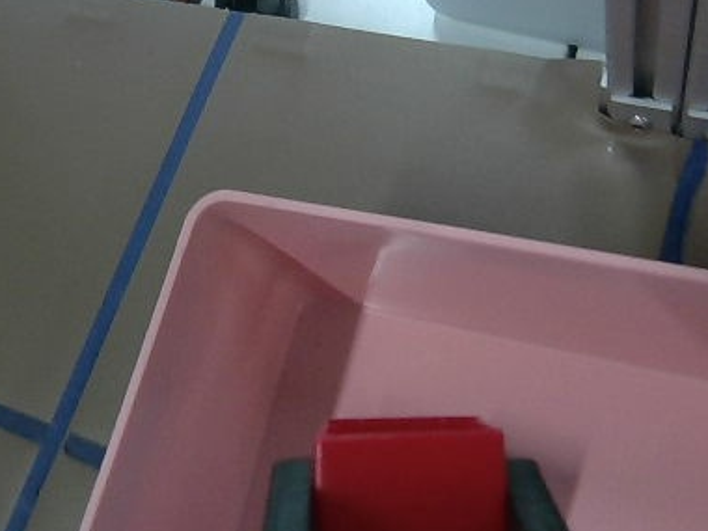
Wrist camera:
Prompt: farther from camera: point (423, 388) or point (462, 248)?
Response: point (423, 388)

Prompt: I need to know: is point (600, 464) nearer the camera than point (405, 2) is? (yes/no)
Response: yes

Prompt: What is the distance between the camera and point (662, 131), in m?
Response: around 0.377 metres

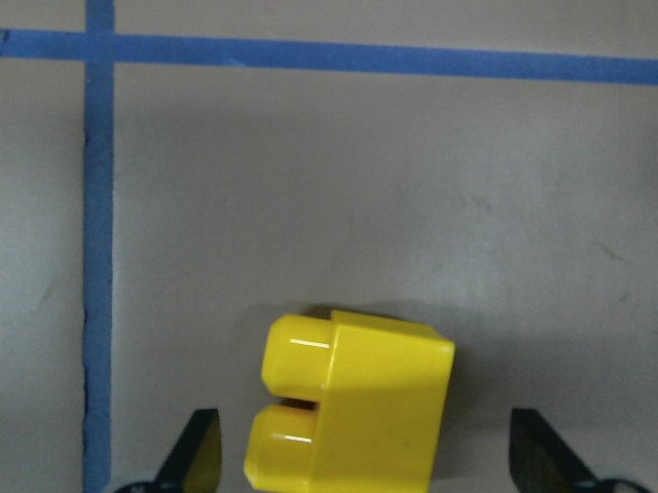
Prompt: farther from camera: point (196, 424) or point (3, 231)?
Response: point (3, 231)

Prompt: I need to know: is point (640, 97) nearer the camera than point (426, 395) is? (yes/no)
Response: no

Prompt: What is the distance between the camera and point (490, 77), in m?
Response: around 0.176 metres

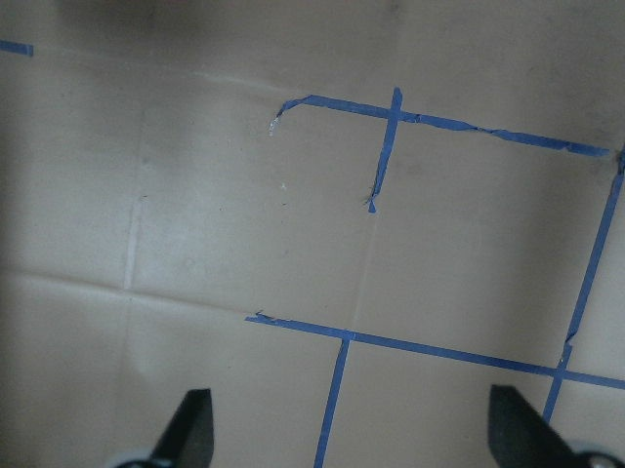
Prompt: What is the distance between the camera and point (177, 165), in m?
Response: around 0.472 metres

